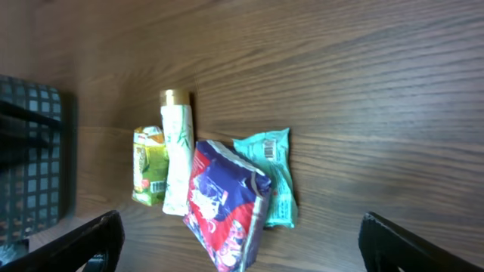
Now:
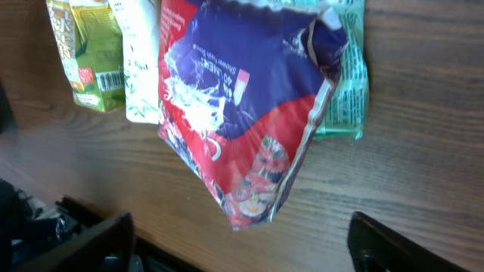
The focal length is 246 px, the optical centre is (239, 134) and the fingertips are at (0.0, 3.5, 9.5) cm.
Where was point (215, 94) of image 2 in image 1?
[215, 199]
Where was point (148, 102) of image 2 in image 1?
[179, 201]
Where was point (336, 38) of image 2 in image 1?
[265, 178]
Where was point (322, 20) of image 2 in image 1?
[257, 172]
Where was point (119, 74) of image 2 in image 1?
[163, 182]
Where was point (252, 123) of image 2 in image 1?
[228, 214]
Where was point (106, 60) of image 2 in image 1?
[157, 174]
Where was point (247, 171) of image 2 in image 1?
[226, 237]
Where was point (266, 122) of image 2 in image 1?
[234, 213]
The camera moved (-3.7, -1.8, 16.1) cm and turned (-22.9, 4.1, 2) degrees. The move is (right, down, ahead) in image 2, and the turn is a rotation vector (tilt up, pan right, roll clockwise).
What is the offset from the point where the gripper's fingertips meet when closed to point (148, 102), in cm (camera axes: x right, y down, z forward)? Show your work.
Same point in image 1: (179, 201)
Lens distortion: small
Corrected for the turn = (179, 201) rotated by (22.9, -4.1, -2) degrees = (162, 104)
Shift in x = 162 − 148 = 14 px
Pixels from centre = 162 − 239 = -77 px
Depth = (focal length × move right − pixels from centre × move ahead) ÷ shift = (246 × (-3.7) − (-77) × 16.1) ÷ 14 = (-910.2 − (-1239.7)) ÷ 14 = 329.5 ÷ 14 = 23.5 cm
Right of the camera = (x − centre x) × depth ÷ focal length = (148 − 239) × 23.5 ÷ 246 = -8.7 cm
Down from the camera = (y − centre y) × depth ÷ focal length = (102 − 134) × 23.5 ÷ 246 = -3.1 cm
From the fingertips = (right, down, depth) − fingertips = (-8.7, -3.1, 23.5) − (0.0, 3.5, 9.5) = (-8.7, -6.6, 14.0) cm
Between the fingers? no
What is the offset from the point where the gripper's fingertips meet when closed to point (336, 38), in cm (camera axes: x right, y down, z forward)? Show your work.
Same point in image 1: (265, 178)
Lens distortion: small
Corrected for the turn = (265, 178) rotated by (22.9, -4.1, -2) degrees = (247, 78)
Shift in x = 247 − 336 = -89 px
Pixels from centre = 247 − 239 = 8 px
Depth = (focal length × move right − pixels from centre × move ahead) ÷ shift = (246 × (-3.7) − 8 × 16.1) ÷ (-89) = (-910.2 − 128.8) ÷ (-89) = -1039 ÷ (-89) = 11.7 cm
Right of the camera = (x − centre x) × depth ÷ focal length = (336 − 239) × 11.7 ÷ 246 = 4.6 cm
Down from the camera = (y − centre y) × depth ÷ focal length = (38 − 134) × 11.7 ÷ 246 = -4.6 cm
From the fingertips = (right, down, depth) − fingertips = (4.6, -4.6, 11.7) − (0.0, 3.5, 9.5) = (4.6, -8.1, 2.2) cm
Between the fingers? no
